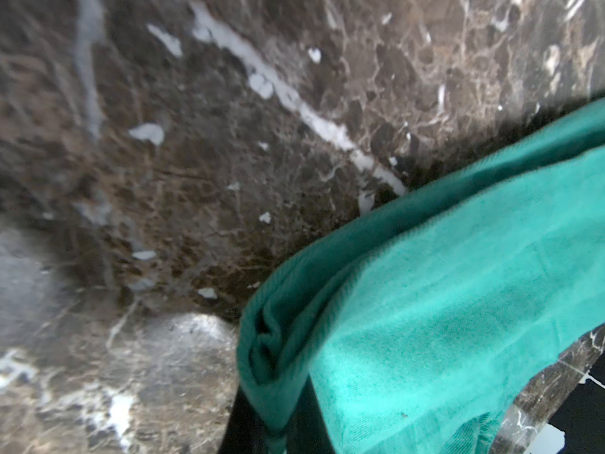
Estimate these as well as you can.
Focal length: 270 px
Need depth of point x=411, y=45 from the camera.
4.1 inches
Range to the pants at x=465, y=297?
6.3 inches
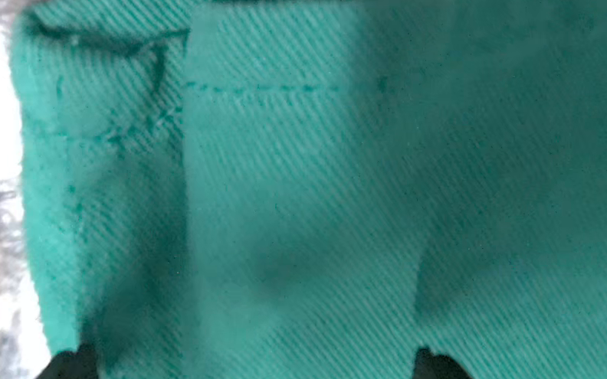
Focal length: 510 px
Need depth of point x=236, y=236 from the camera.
3.9 inches
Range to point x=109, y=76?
3.3 inches
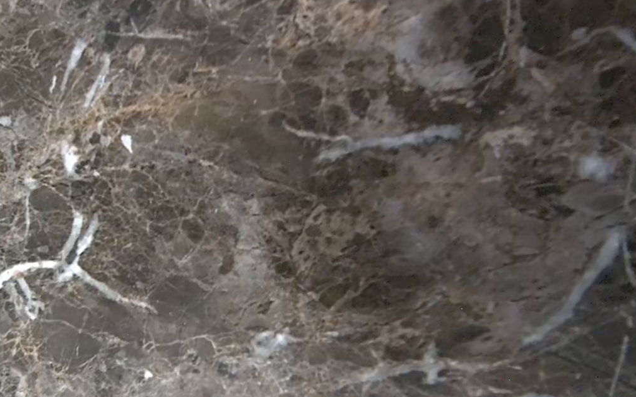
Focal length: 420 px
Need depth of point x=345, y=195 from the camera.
6.7 inches
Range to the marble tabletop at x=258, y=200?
6.8 inches
